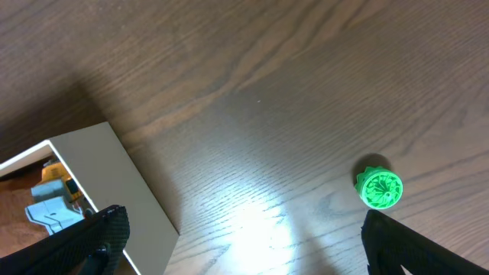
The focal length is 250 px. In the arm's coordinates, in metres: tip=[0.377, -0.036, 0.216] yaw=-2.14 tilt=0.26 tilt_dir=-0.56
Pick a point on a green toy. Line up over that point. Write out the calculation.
Green toy: at (379, 183)
Spot straight below the gripper: (243, 134)
Gap right in the image ≈ 0.168 m
Gap up in the image ≈ -0.057 m
Image right, in the arm's axes = (cos(yaw), sin(yaw)) = (cos(-2.14), sin(-2.14)) = (-0.539, -0.842)
Image up, in the arm's axes = (-sin(yaw), cos(yaw)) = (0.842, -0.539)
Move = gap right × image right + gap up × image up = 0.168 × (-0.539, -0.842) + (-0.057) × (0.842, -0.539) = (-0.139, -0.111) m
New position = tip + move = (0.377, -0.036) + (-0.139, -0.111) = (0.238, -0.147) m
Distance to move = √((-0.139)² + (-0.111)²) = 0.178 m
Lined up to begin with (within 0.02 m)? 0.178 ≥ 0.02, so no
